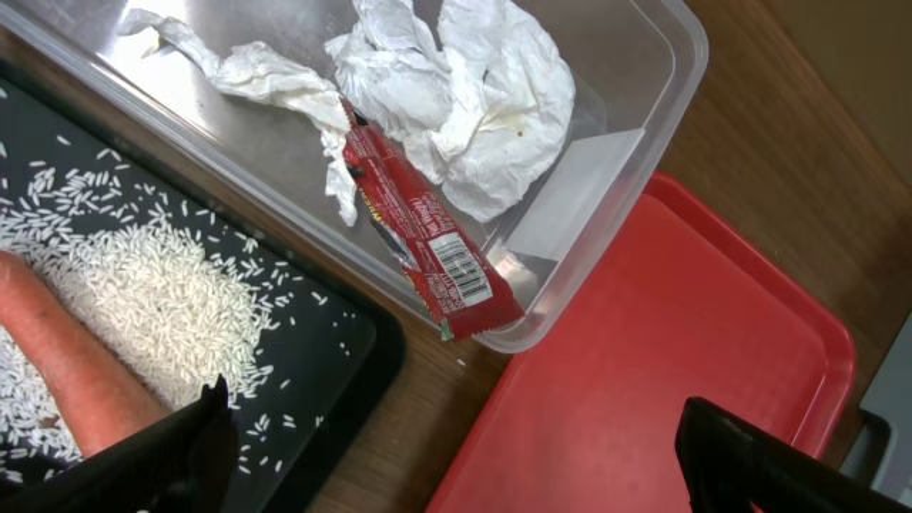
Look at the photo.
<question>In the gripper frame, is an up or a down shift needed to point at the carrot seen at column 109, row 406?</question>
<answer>Down</answer>
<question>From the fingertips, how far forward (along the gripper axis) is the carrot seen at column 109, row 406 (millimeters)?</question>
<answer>93 millimeters</answer>
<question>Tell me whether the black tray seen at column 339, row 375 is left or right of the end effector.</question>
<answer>Left</answer>
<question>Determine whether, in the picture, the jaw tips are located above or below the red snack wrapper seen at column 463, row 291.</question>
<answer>Below</answer>
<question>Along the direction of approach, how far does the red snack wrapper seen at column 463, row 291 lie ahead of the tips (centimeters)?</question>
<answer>9 centimeters</answer>
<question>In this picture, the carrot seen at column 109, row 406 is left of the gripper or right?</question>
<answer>Left</answer>
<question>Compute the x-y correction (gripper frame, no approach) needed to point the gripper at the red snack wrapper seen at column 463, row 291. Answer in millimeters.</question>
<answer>Right by 4 millimeters and down by 24 millimeters</answer>
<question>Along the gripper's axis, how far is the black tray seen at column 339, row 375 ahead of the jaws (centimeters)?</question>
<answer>15 centimeters</answer>
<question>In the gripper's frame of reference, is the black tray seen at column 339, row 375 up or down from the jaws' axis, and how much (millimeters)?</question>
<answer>Down by 114 millimeters</answer>
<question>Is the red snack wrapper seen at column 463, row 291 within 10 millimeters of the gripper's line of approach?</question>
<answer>No</answer>
